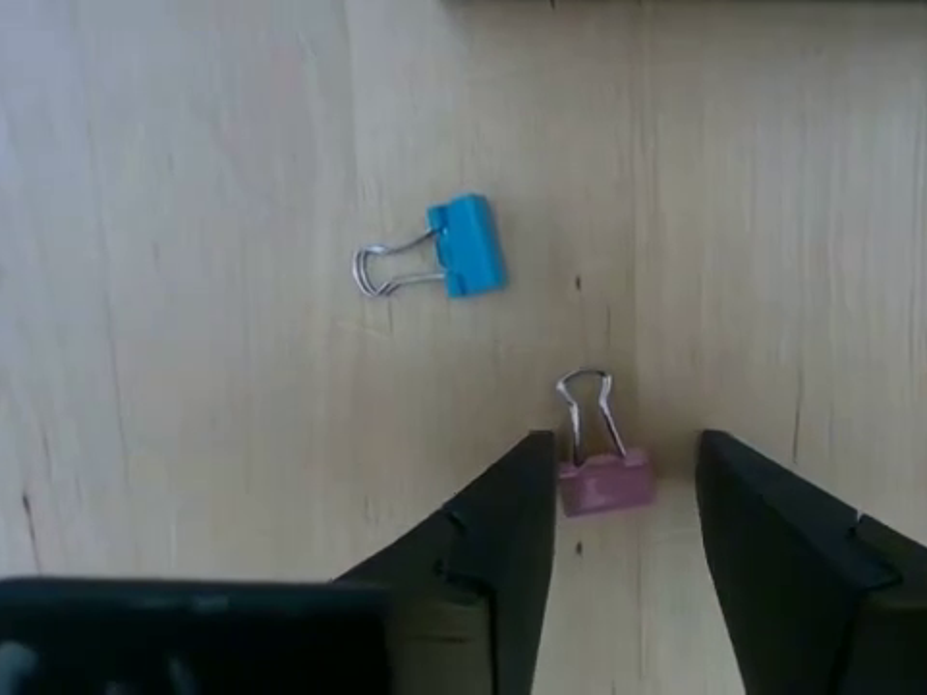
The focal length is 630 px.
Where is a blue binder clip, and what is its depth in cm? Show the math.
Position in the image: (460, 221)
Endpoints: (353, 274), (496, 238)
Span in pixels = √((496 - 353)² + (274 - 238)²) = 147 px
Actual span ≈ 2.3 cm
Depth = focal length × actual span / span in pixels = 630 × 2.3 / 147 = 9.9 cm
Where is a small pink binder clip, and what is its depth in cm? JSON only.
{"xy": [607, 481], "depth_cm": 9.6}
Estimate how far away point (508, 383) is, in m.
0.098
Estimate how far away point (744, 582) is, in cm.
8.2
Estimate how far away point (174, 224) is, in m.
0.097
